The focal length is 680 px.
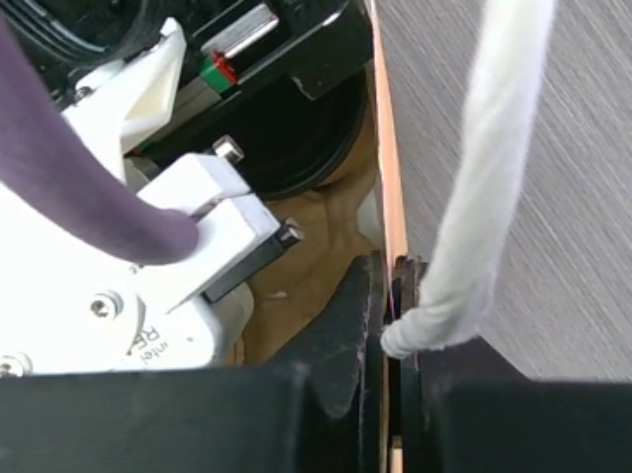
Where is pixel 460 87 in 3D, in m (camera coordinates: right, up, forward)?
(0.086, 0.089, 0.392)

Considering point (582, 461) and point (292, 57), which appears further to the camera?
point (292, 57)

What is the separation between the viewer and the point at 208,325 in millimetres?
116

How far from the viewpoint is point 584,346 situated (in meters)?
0.376

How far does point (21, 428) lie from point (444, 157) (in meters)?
0.369

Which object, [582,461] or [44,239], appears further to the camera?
[44,239]

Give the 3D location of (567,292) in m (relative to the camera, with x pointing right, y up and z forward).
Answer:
(0.145, -0.033, 0.379)

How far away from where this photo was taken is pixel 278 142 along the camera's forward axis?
0.270m

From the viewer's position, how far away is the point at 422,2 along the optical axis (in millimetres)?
397

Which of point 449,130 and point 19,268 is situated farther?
point 449,130

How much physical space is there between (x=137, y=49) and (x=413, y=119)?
10.15 inches

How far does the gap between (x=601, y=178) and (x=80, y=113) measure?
12.54 inches

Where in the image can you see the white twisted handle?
(520,42)

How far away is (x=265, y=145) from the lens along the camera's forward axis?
0.884 feet

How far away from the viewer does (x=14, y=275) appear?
0.121m

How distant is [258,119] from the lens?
0.267m

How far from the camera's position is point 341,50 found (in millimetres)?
162

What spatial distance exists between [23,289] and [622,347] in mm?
344
